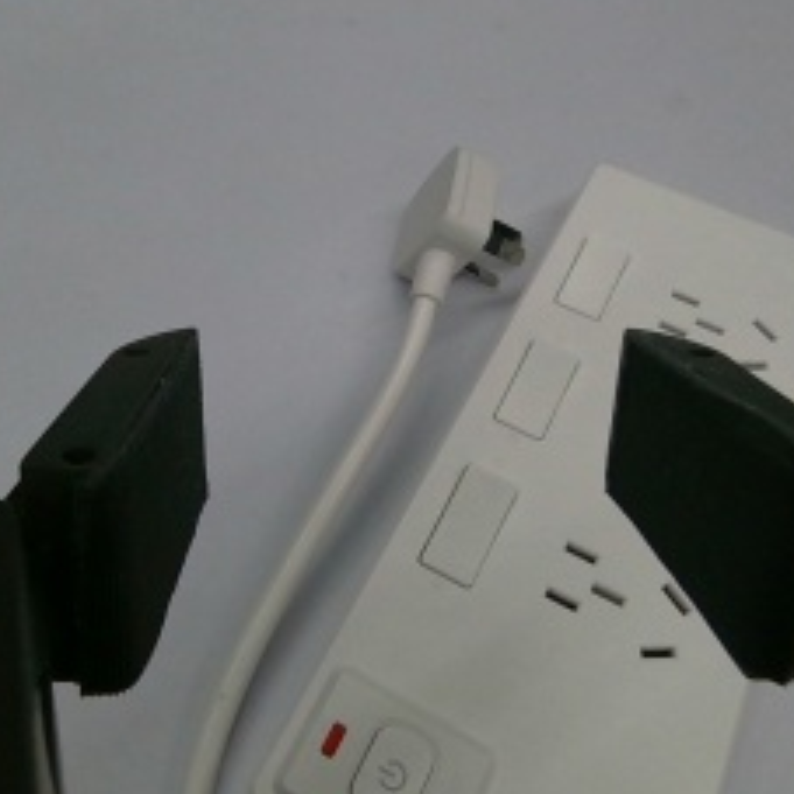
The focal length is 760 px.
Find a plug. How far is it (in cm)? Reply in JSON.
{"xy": [452, 232], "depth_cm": 22.6}
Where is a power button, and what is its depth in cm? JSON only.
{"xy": [403, 753], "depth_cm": 15.7}
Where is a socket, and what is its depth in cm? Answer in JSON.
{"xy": [533, 659], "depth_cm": 16.9}
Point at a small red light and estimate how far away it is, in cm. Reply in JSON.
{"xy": [337, 729], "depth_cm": 15.9}
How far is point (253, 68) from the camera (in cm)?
31.1
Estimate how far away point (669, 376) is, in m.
0.097
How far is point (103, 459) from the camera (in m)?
0.076
